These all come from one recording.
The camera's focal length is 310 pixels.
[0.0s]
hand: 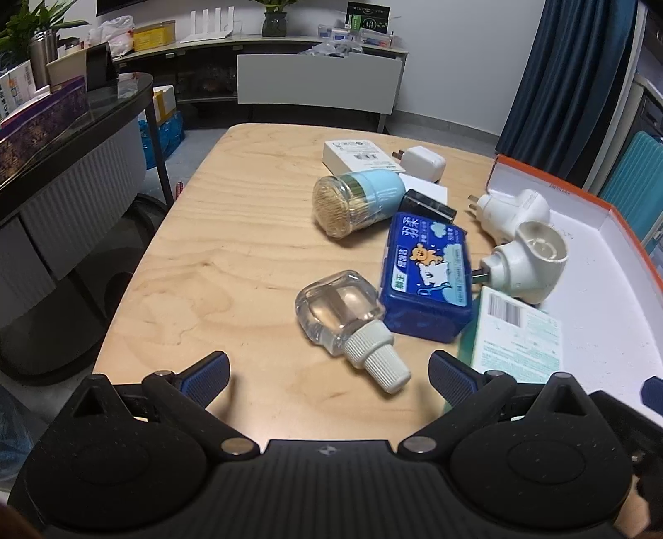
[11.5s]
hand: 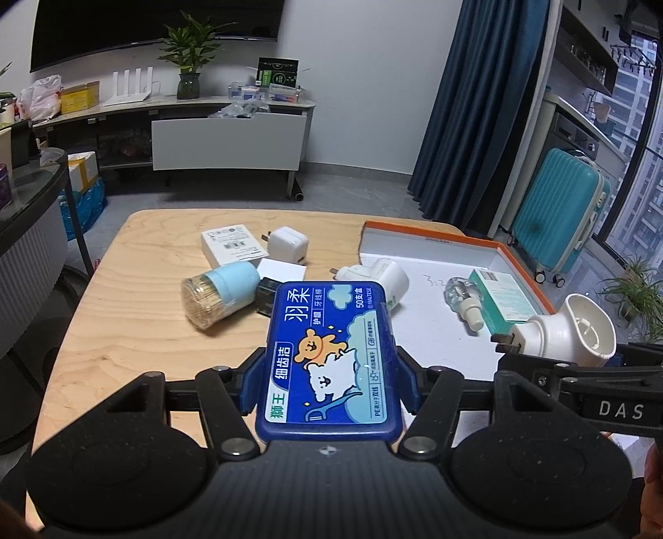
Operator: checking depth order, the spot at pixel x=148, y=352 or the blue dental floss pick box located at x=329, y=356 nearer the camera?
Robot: blue dental floss pick box located at x=329, y=356
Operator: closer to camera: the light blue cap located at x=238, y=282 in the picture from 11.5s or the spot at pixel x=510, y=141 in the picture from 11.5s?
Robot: light blue cap located at x=238, y=282 in the picture from 11.5s
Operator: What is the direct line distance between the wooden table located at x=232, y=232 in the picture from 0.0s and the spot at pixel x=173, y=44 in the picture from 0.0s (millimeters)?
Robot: 1401
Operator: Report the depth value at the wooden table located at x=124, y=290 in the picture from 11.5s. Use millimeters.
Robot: 290
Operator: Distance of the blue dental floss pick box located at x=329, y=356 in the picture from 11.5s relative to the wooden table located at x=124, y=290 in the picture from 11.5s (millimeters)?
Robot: 279
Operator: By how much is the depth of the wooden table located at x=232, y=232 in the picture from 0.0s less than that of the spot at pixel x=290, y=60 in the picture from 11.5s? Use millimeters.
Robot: 927
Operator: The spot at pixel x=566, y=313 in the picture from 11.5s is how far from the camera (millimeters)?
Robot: 146
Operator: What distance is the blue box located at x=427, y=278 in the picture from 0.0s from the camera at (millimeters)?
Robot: 181
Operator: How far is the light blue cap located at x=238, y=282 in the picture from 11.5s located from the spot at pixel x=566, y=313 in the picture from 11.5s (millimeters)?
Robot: 259
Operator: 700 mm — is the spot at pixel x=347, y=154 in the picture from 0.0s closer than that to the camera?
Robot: yes
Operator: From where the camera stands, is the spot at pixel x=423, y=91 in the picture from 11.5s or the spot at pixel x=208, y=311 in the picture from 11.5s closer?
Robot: spot at pixel x=208, y=311 in the picture from 11.5s
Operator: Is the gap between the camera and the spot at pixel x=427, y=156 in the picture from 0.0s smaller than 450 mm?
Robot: yes
